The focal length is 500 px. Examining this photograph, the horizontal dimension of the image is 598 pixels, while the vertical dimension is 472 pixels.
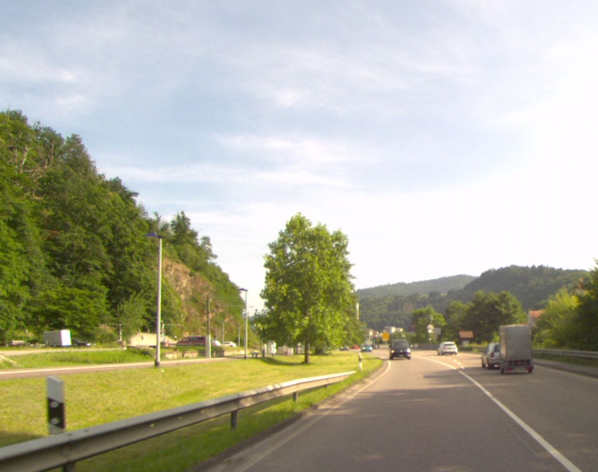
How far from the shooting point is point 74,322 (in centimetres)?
7723

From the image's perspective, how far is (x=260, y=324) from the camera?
37.8 meters

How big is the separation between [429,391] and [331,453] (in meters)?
9.40

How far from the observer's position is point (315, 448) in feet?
25.5

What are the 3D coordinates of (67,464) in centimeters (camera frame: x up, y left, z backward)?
(-218, 212, -510)

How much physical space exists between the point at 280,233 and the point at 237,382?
21.2 metres

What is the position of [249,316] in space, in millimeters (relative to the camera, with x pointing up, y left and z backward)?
(-5229, 2910, -33653)

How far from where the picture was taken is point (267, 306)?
132ft

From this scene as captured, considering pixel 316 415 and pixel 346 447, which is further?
pixel 316 415

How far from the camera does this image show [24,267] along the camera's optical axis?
75.5 meters

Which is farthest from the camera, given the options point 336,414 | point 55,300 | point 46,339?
point 55,300

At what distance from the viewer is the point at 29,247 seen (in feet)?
288

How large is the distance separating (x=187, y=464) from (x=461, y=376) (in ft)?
58.0

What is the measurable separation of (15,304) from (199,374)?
63062 mm

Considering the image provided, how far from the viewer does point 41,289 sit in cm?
9059

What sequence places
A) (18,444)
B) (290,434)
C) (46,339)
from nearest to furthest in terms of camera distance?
(18,444) → (290,434) → (46,339)

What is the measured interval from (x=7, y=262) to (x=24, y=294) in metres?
4.33

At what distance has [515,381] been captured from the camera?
57.6 feet

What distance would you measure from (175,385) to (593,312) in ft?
65.6

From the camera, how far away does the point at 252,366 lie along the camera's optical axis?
2945 cm

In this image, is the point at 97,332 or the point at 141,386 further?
the point at 97,332

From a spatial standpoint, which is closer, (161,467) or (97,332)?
(161,467)

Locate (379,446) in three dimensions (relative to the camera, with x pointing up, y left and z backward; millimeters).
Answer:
(-3386, -1288, -7624)
